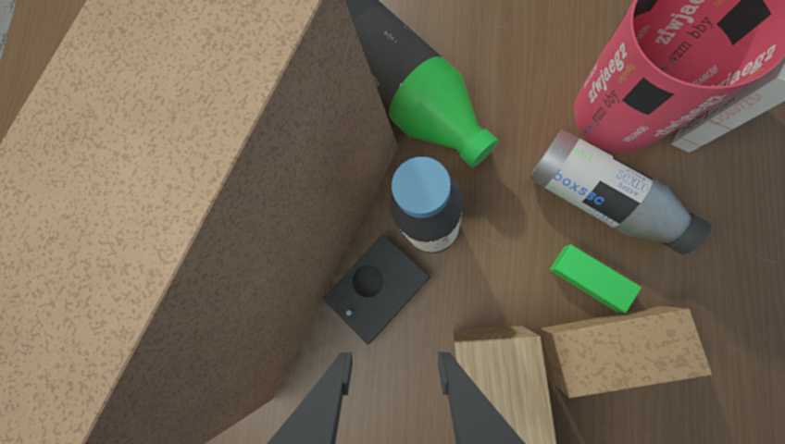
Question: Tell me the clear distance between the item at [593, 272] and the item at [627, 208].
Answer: 0.029 m

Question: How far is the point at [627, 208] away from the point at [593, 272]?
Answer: 0.055 m

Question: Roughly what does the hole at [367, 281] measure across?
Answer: 0.028 m

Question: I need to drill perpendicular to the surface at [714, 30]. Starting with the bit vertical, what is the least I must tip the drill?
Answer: 88°

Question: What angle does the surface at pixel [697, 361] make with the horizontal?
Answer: 0°

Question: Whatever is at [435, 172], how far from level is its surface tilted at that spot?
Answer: 0°

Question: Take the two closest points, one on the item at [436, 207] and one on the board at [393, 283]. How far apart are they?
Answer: 0.011 m

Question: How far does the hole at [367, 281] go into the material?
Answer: 0.014 m

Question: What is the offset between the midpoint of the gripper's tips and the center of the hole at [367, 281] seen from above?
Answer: 0.056 m

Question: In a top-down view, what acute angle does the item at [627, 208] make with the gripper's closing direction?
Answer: 35°

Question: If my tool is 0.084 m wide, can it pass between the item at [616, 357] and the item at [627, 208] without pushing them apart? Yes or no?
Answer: No

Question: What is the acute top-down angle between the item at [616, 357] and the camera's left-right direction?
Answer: 11°

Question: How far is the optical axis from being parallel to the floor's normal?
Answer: 13°

